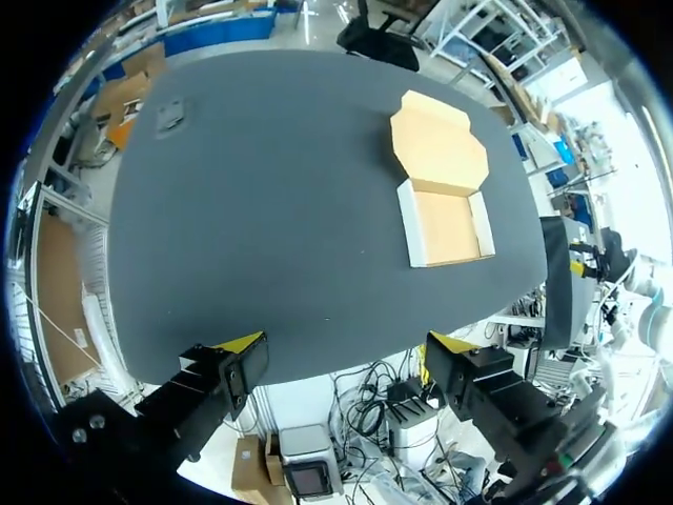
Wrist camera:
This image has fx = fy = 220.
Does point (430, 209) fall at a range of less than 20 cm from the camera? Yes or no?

no

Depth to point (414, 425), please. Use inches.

31.3 in

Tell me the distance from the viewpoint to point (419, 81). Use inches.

18.0 in

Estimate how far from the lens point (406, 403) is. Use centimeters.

99.7 cm

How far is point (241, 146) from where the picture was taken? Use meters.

0.296 m

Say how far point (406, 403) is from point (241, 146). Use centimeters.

130.0 cm

